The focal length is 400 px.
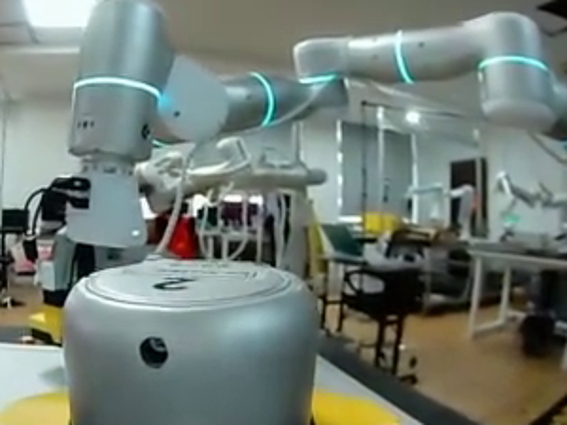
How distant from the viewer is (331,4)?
289.6cm

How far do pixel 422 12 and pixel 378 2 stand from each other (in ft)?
1.326

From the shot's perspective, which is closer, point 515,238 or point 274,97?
point 274,97

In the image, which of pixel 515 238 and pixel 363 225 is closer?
pixel 515 238

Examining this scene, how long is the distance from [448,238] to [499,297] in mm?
1015

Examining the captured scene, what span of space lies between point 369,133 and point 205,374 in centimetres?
520.3

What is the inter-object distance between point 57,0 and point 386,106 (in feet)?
13.003

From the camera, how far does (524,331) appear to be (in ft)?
9.751

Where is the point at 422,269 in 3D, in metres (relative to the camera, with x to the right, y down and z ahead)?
(0.787, 0.306, 2.139)

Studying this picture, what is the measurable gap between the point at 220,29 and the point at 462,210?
376.8 cm

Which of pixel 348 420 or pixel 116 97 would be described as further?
pixel 116 97

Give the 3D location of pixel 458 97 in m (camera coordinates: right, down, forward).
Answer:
(2.298, -1.447, 4.663)

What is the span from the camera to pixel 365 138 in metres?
4.947

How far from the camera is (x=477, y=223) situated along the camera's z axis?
16.828 ft

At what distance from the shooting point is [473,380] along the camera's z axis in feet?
7.268

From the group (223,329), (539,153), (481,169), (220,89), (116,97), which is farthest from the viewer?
(481,169)

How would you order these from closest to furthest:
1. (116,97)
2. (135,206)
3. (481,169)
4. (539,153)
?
(116,97) < (135,206) < (539,153) < (481,169)

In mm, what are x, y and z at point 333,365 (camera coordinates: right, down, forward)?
(79, 218, 547)

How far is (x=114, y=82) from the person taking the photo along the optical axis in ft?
1.206

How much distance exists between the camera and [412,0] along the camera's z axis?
2734 millimetres

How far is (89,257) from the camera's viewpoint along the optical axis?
0.415m

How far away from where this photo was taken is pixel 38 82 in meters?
3.784

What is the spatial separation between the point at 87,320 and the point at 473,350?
3.320 m
